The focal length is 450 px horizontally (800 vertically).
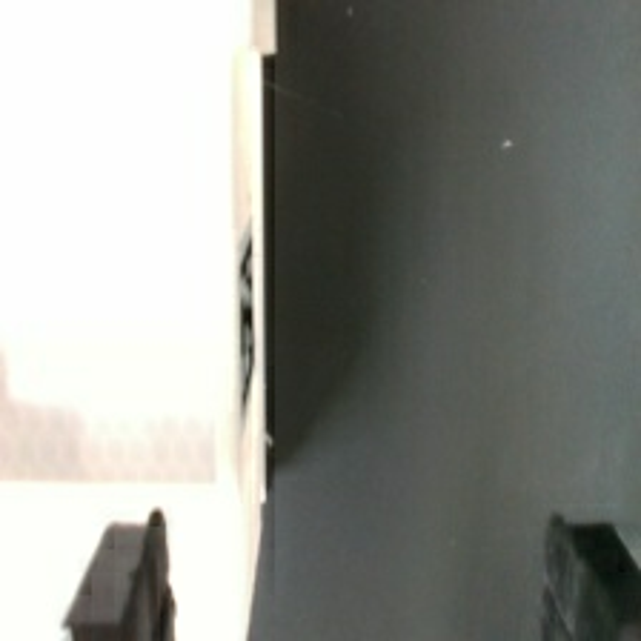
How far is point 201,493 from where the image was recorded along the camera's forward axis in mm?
142

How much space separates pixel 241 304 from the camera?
0.310ft

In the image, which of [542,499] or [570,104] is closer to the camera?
[570,104]

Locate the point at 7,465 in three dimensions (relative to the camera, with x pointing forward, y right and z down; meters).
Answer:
(0.139, -0.098, 0.026)

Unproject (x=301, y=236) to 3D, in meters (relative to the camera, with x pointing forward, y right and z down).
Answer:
(0.129, -0.007, -0.013)

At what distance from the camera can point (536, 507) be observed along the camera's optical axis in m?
0.146

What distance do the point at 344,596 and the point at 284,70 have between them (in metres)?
0.096

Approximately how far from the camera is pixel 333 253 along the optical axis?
0.130 m

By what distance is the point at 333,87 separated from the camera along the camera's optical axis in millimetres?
122

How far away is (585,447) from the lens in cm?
14.3

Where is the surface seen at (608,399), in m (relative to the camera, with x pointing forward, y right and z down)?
(0.140, 0.087, 0.015)

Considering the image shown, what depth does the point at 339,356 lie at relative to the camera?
136 mm

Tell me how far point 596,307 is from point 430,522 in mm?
62

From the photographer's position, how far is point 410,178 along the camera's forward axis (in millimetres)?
127

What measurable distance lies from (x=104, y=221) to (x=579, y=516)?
0.154 meters

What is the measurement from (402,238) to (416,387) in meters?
0.027

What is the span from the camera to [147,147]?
124 millimetres

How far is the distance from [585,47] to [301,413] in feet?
0.320

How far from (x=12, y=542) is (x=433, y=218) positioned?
142 millimetres

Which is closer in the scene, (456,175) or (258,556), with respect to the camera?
(456,175)
